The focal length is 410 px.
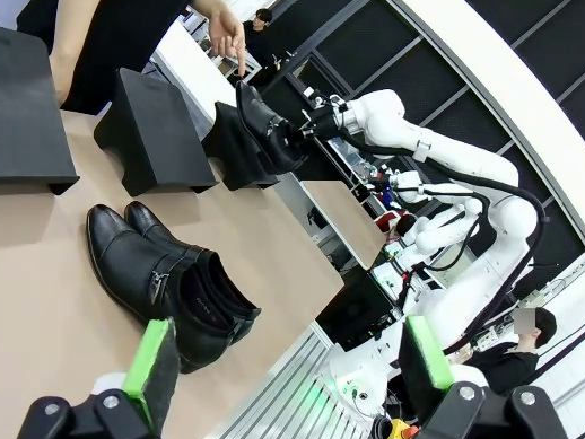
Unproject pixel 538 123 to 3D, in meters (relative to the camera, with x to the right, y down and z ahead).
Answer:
(2.464, -0.955, 3.522)

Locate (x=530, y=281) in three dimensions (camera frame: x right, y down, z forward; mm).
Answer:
(2543, 672, 3849)

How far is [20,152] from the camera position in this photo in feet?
1.342

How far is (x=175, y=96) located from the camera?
85.1 cm

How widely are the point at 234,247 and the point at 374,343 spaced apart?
0.488 m

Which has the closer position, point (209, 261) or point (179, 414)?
point (179, 414)

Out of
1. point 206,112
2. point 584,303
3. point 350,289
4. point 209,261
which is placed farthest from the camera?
point 584,303

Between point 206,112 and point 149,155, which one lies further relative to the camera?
point 206,112

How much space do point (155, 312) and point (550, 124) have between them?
420.4 cm

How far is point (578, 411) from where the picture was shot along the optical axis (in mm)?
1890

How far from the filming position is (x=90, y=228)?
519 millimetres

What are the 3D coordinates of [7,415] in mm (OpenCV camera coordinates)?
(-262, 182, 280)

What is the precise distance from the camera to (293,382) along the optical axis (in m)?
0.944

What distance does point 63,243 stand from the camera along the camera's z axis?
485 millimetres

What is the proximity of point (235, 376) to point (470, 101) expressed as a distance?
415.9cm

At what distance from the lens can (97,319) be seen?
455 millimetres

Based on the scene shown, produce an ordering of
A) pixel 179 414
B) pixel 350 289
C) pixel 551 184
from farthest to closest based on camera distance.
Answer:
pixel 551 184 → pixel 350 289 → pixel 179 414

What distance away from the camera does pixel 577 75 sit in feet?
10.627

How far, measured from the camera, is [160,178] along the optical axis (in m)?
0.677

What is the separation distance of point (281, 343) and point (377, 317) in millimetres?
1565

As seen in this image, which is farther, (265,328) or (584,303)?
(584,303)

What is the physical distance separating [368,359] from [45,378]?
33.97 inches

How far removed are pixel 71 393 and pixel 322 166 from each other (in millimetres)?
4425
